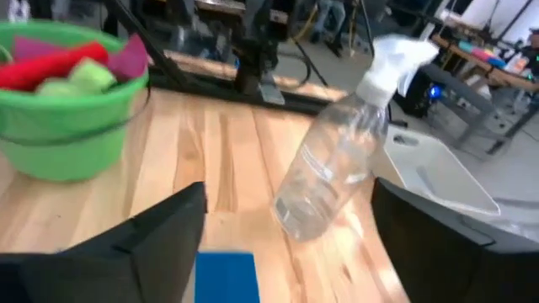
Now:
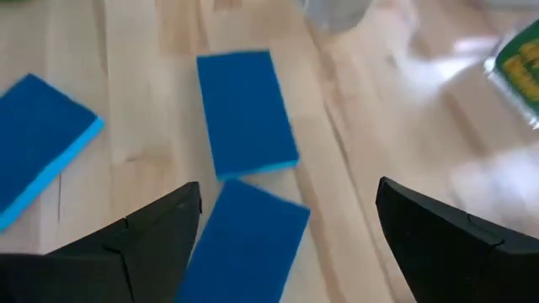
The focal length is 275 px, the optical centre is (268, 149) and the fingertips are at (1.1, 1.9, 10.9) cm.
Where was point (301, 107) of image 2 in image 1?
out of view
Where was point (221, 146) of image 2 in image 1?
out of view
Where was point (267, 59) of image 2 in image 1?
[251, 261]
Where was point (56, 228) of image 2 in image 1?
out of view
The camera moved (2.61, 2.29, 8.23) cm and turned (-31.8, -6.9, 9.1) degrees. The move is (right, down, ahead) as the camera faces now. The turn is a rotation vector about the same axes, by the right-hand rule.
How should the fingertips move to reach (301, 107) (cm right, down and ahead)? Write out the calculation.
Match in image 1: out of view, so can't triangulate
Depth by eye ≈ 23.8 cm
Right of the camera = (x − centre x) × depth ÷ focal length = (301 − 268) × 23.8 ÷ 275 = 2.9 cm
Down from the camera = (y − centre y) × depth ÷ focal length = (107 − 149) × 23.8 ÷ 275 = -3.6 cm
Offset = (right, down, depth) − fingertips = (2.9, -3.6, 23.8) − (1.1, 1.9, 10.9) = (1.8, -5.5, 12.9) cm
Between the fingers? no
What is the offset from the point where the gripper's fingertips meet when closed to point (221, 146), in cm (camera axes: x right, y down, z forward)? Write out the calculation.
Match in image 1: out of view, so can't triangulate
Depth by eye ≈ 20.4 cm
Right of the camera = (x − centre x) × depth ÷ focal length = (221 − 268) × 20.4 ÷ 275 = -3.5 cm
Down from the camera = (y − centre y) × depth ÷ focal length = (146 − 149) × 20.4 ÷ 275 = -0.2 cm
Offset = (right, down, depth) − fingertips = (-3.5, -0.2, 20.4) − (1.1, 1.9, 10.9) = (-4.6, -2.1, 9.5) cm
Between the fingers? no
